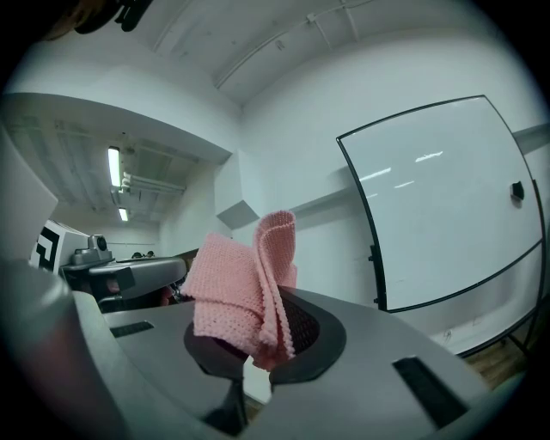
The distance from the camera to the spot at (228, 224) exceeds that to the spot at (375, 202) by 689 mm.
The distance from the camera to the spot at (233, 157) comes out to 1050 mm.
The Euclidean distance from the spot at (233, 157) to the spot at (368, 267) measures 1335 mm.
